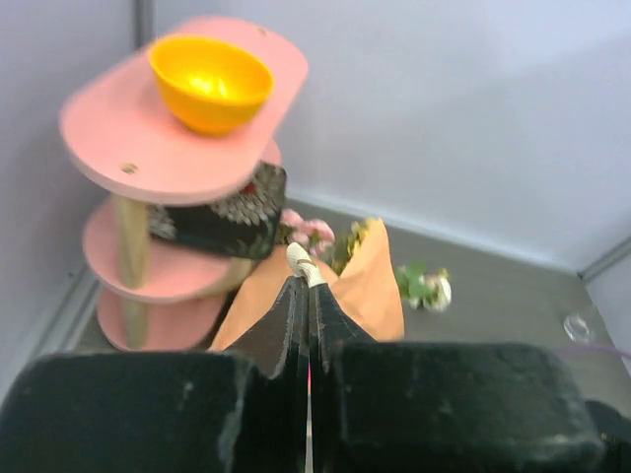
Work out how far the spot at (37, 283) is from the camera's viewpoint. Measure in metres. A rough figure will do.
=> From the viewpoint of this photo, the spot at (37, 283) is 0.55 metres away.
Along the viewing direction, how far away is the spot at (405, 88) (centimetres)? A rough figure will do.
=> In this image, the depth of the spot at (405, 88) is roughly 72 centimetres.
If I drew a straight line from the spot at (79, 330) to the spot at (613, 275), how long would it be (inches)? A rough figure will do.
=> The Euclidean distance from the spot at (79, 330) to the spot at (613, 275) measures 48 inches.
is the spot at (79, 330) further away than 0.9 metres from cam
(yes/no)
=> no
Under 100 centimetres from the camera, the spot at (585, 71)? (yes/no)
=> yes
